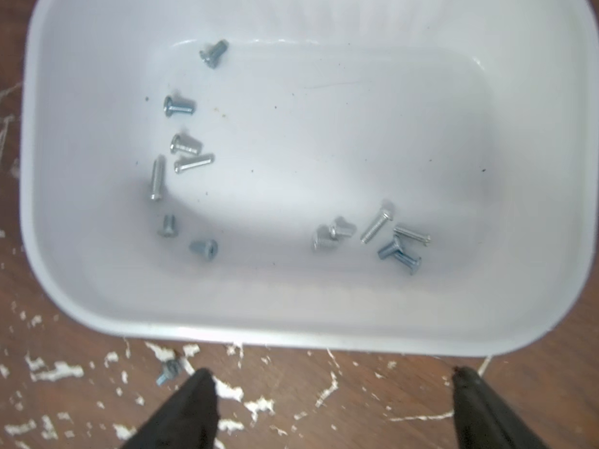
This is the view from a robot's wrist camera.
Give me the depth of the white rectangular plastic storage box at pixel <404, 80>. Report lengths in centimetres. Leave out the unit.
19.5

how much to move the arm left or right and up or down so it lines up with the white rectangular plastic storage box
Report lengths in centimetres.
right: 4.2 and up: 6.3

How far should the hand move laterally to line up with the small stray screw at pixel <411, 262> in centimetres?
right: 4.6

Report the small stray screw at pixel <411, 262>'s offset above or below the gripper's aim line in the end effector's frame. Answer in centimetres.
down: 2.8

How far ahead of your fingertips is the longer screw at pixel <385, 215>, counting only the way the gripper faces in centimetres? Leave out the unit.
10.9

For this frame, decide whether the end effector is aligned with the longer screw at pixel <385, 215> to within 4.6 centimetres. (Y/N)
Y

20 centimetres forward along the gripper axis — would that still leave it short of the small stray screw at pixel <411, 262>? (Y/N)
N

